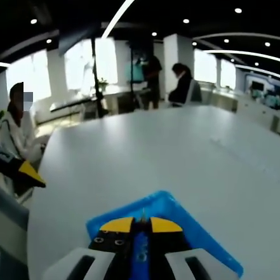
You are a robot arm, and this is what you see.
Q: distance between the container at pixel (196, 236) and the surface at (204, 205)?
Approximately 97 mm.
Q: distance between the surface at (226, 143) and the surface at (47, 109)?
Approximately 4484 mm.
Q: distance between the surface at (101, 138) and the surface at (197, 44)?
Approximately 4943 mm.
Q: distance between the surface at (134, 150) and the surface at (161, 41)?
Approximately 4682 mm.
Along the viewing direction, how far away is the container at pixel (196, 236)?
Approximately 128 mm.
Say which is nearer to the lens: the surface at (204, 205) or the surface at (101, 138).
The surface at (204, 205).
I'm trying to figure out if the surface at (226, 143) or the surface at (161, 41) is closer to the camera. Which?
The surface at (226, 143).
How far away from the viewer does the surface at (47, 109) sit?
Approximately 3426 mm.
